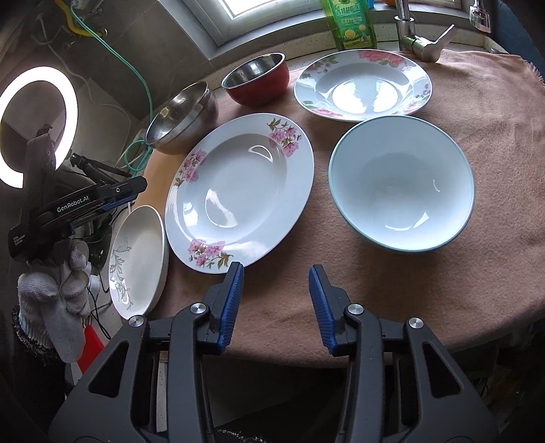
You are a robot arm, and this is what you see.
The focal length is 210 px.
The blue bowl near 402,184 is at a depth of 16 cm.
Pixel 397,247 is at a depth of 11 cm.
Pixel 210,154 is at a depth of 27 cm.
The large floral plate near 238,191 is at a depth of 24 cm.
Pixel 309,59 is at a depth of 38 cm.
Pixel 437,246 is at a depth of 9 cm.
